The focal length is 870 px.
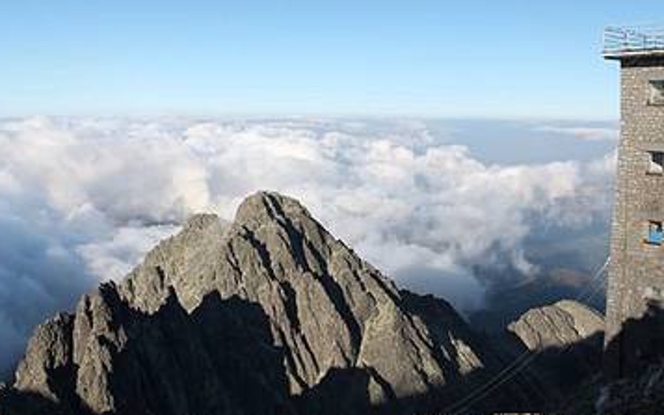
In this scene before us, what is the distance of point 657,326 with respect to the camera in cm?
4272

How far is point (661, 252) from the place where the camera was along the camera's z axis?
139ft

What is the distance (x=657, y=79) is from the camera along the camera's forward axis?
42.4m

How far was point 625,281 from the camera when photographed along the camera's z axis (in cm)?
4404

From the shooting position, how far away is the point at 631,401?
3349 cm

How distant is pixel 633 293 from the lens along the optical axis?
43.7 meters

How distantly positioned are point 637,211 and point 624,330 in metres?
6.33

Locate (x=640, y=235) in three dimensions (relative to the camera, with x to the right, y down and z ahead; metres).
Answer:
(15.81, 1.44, 43.23)

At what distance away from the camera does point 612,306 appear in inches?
1771

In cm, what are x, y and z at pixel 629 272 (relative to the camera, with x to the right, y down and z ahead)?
(1542, 338, 4380)

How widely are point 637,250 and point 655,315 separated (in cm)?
342

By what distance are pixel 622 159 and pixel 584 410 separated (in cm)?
1360

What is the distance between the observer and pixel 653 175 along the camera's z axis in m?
42.7

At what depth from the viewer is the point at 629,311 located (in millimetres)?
44133

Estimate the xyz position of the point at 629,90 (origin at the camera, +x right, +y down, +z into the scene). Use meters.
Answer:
(15.40, -6.05, 43.64)
